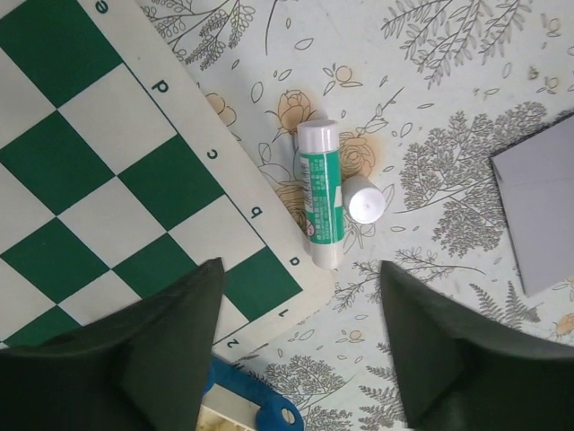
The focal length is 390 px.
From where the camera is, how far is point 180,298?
10.2 centimetres

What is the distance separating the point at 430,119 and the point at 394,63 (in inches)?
1.39

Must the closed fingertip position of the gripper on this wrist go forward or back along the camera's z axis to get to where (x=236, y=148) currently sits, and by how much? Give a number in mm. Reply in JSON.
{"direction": "forward", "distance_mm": 42}

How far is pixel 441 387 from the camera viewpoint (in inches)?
3.17

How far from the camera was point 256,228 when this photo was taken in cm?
20.9

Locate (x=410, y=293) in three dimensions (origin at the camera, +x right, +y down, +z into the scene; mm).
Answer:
(35, 22, 106)

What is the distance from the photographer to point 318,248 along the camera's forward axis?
0.20m

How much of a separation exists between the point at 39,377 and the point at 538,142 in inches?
9.47

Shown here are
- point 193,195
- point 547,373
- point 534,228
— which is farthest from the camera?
point 534,228

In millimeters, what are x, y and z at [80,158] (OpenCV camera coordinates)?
(-97, -27, 185)

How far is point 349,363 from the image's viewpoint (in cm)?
25.5

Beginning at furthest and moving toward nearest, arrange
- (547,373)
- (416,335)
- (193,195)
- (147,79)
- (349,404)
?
(349,404) → (193,195) → (147,79) → (416,335) → (547,373)

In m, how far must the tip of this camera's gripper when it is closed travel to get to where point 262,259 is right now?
0.07

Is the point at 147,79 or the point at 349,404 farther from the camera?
the point at 349,404

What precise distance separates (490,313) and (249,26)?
23.1cm

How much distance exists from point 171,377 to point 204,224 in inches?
4.63

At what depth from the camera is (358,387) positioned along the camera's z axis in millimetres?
265

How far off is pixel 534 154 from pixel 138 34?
21.1cm

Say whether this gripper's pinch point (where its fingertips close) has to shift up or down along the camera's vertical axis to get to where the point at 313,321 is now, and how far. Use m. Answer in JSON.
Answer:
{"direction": "down", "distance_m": 0.046}

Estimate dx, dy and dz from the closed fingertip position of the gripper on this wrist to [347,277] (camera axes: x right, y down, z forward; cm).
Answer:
(3.1, 1.6, 8.0)

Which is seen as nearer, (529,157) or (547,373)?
(547,373)

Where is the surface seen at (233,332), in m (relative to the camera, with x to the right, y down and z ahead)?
(-0.032, 0.070, 0.233)

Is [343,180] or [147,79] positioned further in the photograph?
[343,180]

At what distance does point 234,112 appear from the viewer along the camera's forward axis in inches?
7.34

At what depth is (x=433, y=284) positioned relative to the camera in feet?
0.78

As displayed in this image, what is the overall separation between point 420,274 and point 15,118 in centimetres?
22.5

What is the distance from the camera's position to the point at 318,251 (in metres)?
0.20
